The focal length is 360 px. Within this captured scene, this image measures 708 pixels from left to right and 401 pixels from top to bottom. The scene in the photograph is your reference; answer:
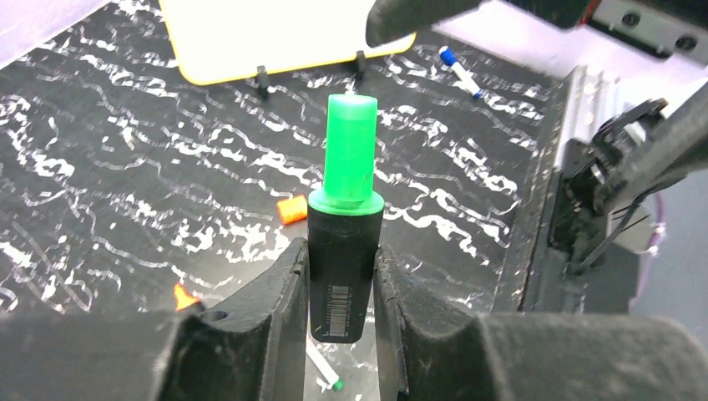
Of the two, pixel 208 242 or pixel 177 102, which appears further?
pixel 177 102

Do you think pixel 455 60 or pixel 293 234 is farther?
pixel 455 60

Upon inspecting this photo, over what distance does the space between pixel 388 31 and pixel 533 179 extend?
44.6cm

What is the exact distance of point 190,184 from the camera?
43.0 centimetres

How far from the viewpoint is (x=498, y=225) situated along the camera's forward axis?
456mm

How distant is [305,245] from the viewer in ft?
0.445

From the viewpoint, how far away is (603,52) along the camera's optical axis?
0.604 meters

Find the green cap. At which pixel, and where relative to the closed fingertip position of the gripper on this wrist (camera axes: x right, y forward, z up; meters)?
(349, 146), offset (0.003, -0.039, 0.035)

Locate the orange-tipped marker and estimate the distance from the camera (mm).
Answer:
(186, 296), 354 mm

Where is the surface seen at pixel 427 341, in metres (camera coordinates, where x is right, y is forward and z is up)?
(0.010, 0.045, -0.017)

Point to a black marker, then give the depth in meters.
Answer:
(342, 235), 0.127 meters

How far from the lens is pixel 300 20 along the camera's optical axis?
0.496 m

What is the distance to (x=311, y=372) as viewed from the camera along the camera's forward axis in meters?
0.347

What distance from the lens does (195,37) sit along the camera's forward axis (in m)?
0.460

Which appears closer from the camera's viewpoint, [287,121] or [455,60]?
[287,121]

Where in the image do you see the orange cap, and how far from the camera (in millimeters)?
[290, 210], 417 millimeters

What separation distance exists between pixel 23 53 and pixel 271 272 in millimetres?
625

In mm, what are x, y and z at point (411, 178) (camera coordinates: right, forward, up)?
(84, 475, 34)

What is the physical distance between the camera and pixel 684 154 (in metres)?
0.080

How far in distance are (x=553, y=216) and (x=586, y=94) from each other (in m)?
0.279

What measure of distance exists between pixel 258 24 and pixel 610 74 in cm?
59.8
